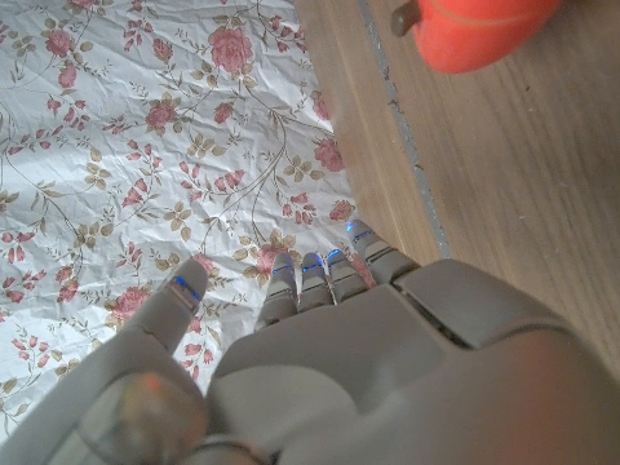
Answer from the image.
[request] What distance separates the surface at 256,204 from the red ball @ 482,30?
[reply] 43.4 centimeters
[request] In this picture, how far from the camera is the red ball @ 482,30?
[reply] 9.5 centimeters
[request] Depth-wise, the surface at 590,229 or the surface at 514,266: which comes first?
[reply] the surface at 590,229
[request] please estimate depth for the surface at 266,184
[reply] 51.2 centimeters
[request] What's the range from the camera to the surface at 217,21?
[reply] 55.6 centimeters
